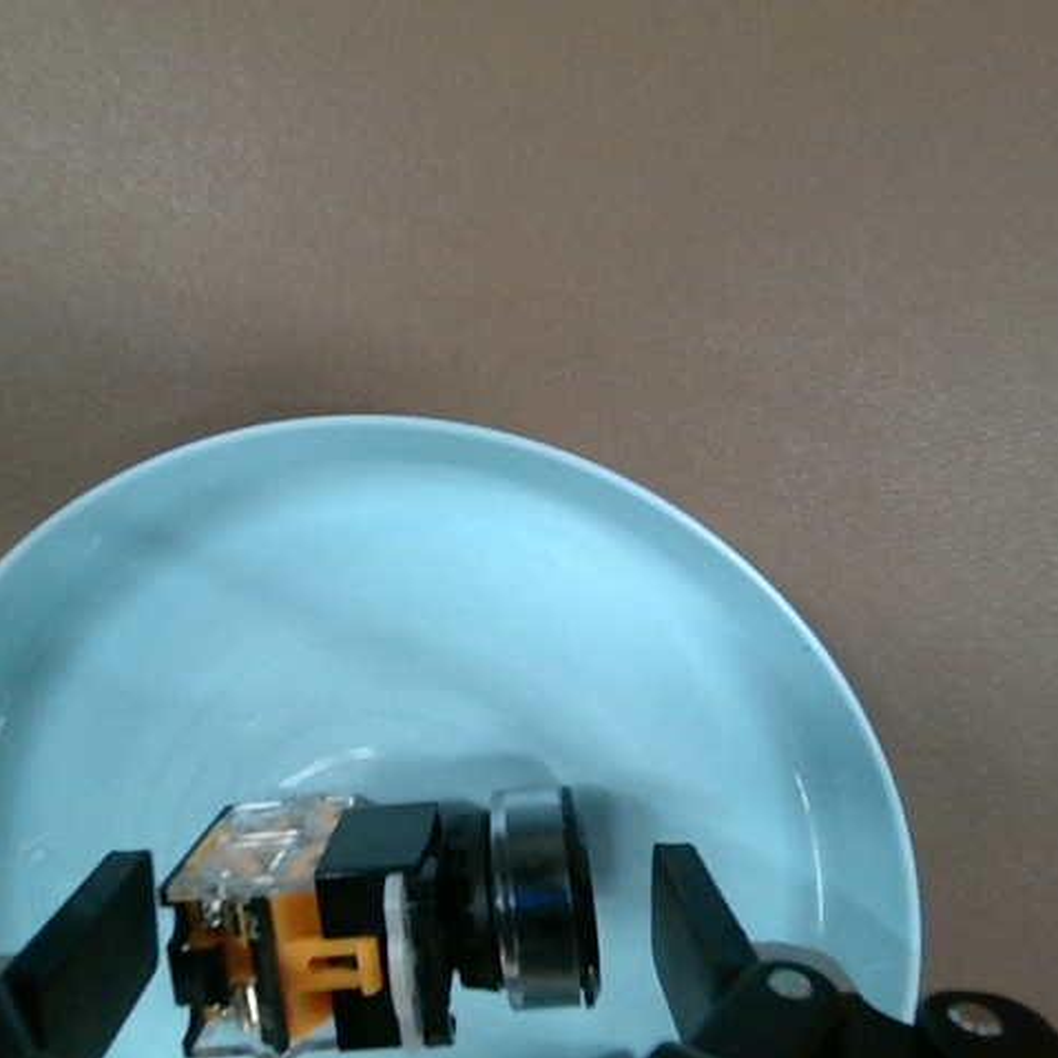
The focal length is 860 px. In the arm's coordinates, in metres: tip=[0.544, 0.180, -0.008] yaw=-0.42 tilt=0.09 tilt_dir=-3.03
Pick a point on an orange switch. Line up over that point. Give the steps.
Orange switch: at (379, 921)
Where the gripper would land: (409, 865)
Gap right in the image ≈ 0.000 m
Gap up in the image ≈ 0.009 m (as if seen from straight overhead; perspective puts the point's pixel below the landing spot)
Image right, in the arm's axes = (cos(yaw), sin(yaw)) = (cos(-0.42), sin(-0.42)) = (0.913, -0.408)
Image up, in the arm's axes = (-sin(yaw), cos(yaw)) = (0.408, 0.913)
Move = gap right * image right + gap up * image up = 0.000 * (0.913, -0.408) + 0.009 * (0.408, 0.913) = (0.004, 0.008) m
Goal = tip + move = (0.544, 0.180) + (0.004, 0.008) = (0.548, 0.188) m
Length of the move = sqrt(0.004^2 + 0.008^2) = 0.009 m
Lined up before moving (within 0.02 m)? 0.009 < 0.02, so yes
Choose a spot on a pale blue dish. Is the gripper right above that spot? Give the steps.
Pale blue dish: at (80, 662)
Where the gripper would land: (409, 865)
Gap right in the image ≈ -0.062 m
Gap up in the image ≈ 0.040 m
Image right, in the arm's axes = (cos(yaw), sin(yaw)) = (cos(-0.42), sin(-0.42)) = (0.913, -0.408)
Image up, in the arm's axes = (-sin(yaw), cos(yaw)) = (0.408, 0.913)
Move = gap right * image right + gap up * image up = -0.062 * (0.913, -0.408) + 0.040 * (0.408, 0.913) = (-0.040, 0.062) m
Goal = tip + move = (0.544, 0.180) + (-0.040, 0.062) = (0.504, 0.242) m
Length of the move = sqrt((-0.040)^2 + 0.062^2) = 0.074 m
Lined up (within 0.02 m)? 0.074 >= 0.02, so no
